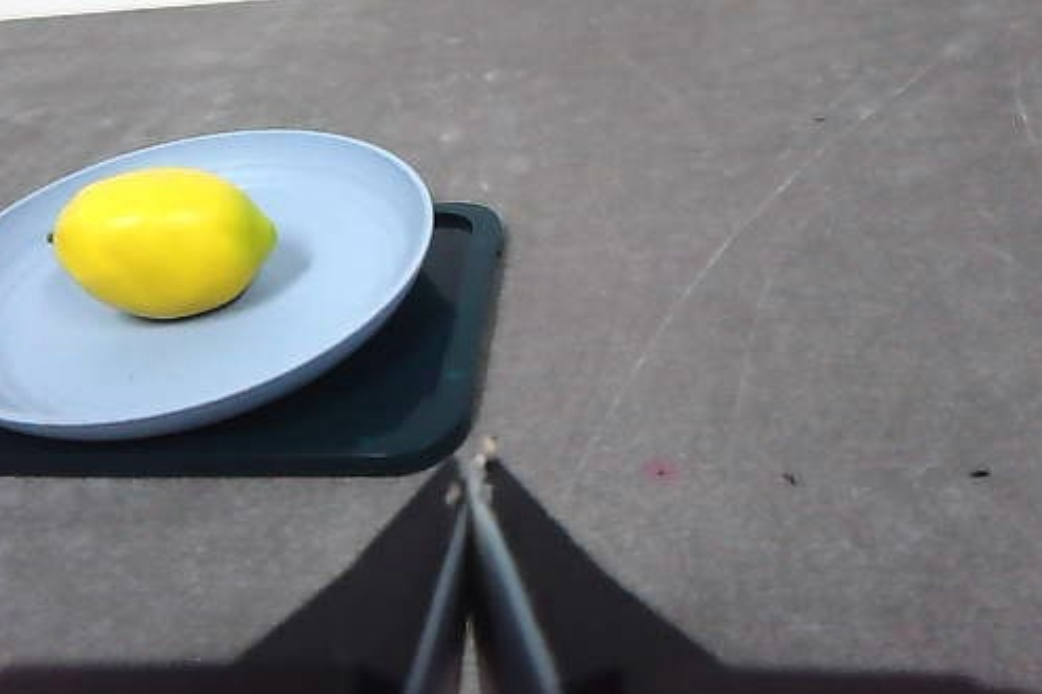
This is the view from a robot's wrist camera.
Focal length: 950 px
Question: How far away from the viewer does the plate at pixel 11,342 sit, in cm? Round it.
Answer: Its depth is about 37 centimeters.

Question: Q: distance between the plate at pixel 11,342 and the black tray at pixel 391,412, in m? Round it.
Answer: About 0.16 meters apart.

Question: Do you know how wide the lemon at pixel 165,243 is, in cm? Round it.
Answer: Around 6 centimeters across.

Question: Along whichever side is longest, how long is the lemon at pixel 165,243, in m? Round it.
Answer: around 0.08 meters

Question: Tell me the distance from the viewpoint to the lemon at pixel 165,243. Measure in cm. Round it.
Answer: 34 centimeters, roughly.

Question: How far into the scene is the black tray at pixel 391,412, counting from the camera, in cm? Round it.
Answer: It's about 31 centimeters away.

